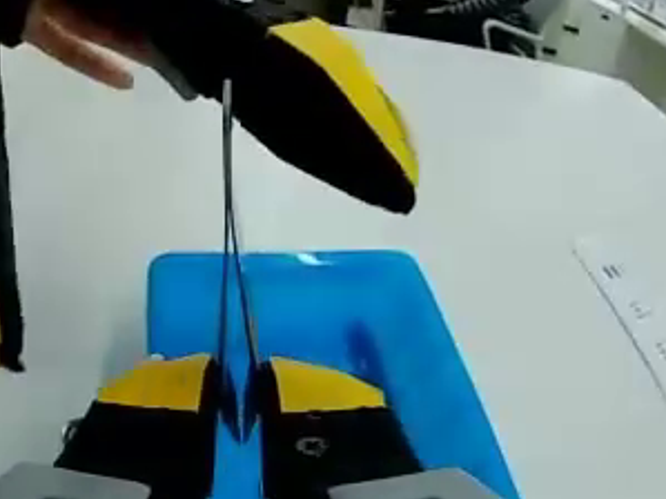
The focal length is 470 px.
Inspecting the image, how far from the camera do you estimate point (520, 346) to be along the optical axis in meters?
0.272

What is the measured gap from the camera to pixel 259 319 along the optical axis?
22.6 centimetres

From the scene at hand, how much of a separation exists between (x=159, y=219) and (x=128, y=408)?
0.689 ft

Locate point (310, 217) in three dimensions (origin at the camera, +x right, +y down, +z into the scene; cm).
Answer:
(-1.5, -2.2, 31.4)

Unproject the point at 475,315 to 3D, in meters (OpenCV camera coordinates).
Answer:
(0.089, 0.043, 0.283)

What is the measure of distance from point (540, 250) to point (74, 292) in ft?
1.056

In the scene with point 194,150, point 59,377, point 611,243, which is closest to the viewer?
point 59,377

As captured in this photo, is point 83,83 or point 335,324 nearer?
point 335,324

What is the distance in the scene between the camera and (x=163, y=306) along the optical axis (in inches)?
7.24

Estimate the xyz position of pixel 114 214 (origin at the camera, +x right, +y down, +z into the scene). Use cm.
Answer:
(-13.3, -1.8, 26.7)

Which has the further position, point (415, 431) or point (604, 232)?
point (604, 232)

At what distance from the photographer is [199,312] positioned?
20.5 cm

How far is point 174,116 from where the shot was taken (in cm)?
36.0

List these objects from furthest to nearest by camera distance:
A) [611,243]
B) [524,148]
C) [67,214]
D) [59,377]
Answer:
1. [524,148]
2. [611,243]
3. [67,214]
4. [59,377]

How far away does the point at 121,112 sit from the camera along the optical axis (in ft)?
1.141

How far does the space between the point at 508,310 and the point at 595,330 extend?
7.5 cm

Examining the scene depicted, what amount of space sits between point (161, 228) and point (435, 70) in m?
0.448

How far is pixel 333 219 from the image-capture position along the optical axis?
31.6 cm

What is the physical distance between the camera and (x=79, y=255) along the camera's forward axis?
23.8cm

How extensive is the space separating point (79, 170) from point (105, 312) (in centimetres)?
12.5

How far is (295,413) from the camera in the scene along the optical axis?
0.091 meters

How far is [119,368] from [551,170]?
0.427 meters

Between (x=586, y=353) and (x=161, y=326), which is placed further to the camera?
(x=586, y=353)
